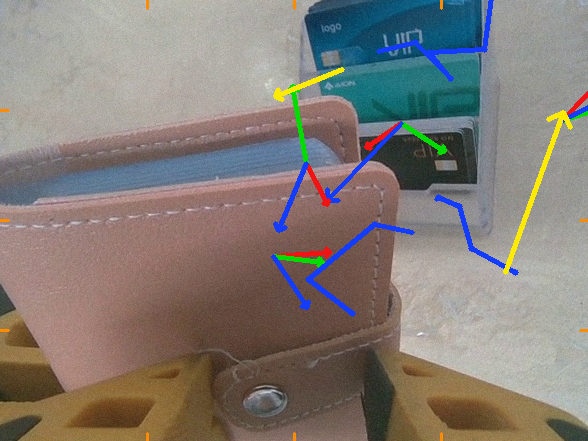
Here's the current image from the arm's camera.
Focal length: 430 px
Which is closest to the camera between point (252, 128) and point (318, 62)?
Point (252, 128)
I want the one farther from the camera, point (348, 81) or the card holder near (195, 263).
Point (348, 81)
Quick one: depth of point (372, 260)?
Approx. 77 millimeters
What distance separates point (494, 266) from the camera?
Approx. 238 millimeters
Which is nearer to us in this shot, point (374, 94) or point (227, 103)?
Point (374, 94)
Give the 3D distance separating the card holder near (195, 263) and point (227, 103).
Approx. 303 millimeters
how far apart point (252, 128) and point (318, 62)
Approx. 191 millimeters
